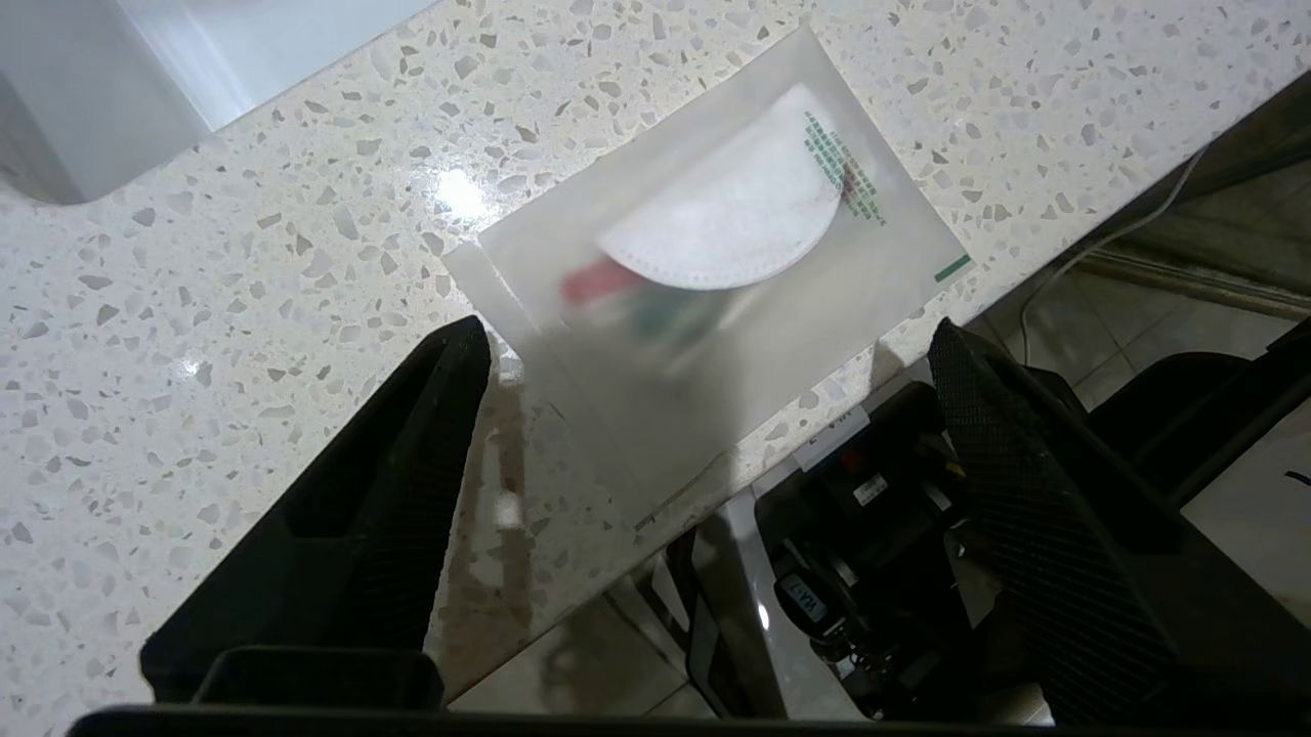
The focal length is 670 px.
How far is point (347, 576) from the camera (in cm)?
8.3
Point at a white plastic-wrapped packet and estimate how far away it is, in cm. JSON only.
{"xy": [717, 264], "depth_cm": 14.9}
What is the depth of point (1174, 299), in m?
1.084
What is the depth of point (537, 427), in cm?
14.4
